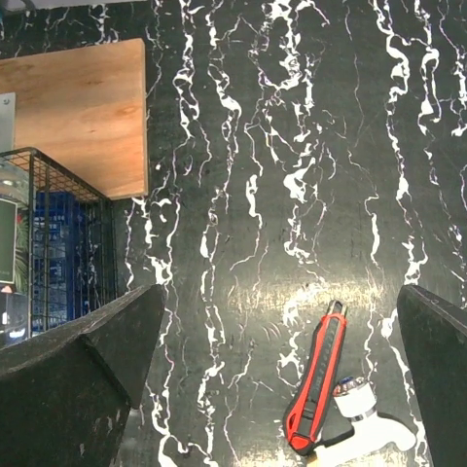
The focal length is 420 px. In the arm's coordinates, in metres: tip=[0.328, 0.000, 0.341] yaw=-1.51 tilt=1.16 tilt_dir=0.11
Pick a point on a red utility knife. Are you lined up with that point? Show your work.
Red utility knife: at (305, 413)
Going straight down, the gripper lands at: (308, 337)
Gap right in the image ≈ -0.004 m
Gap up in the image ≈ -0.077 m
Image right, in the arm's axes = (cos(yaw), sin(yaw)) = (cos(-1.51), sin(-1.51)) = (0.061, -0.998)
Image up, in the arm's axes = (-sin(yaw), cos(yaw)) = (0.998, 0.061)
Move = gap right · image right + gap up · image up = -0.004 · (0.061, -0.998) + (-0.077) · (0.998, 0.061) = (-0.077, -0.001) m
Target = tip + move = (0.328, 0.000) + (-0.077, -0.001) = (0.251, -0.001) m
Length of the move = √((-0.077)² + (-0.001)²) = 0.077 m
Lined up (within 0.02 m)? 0.077 ≥ 0.02, so no
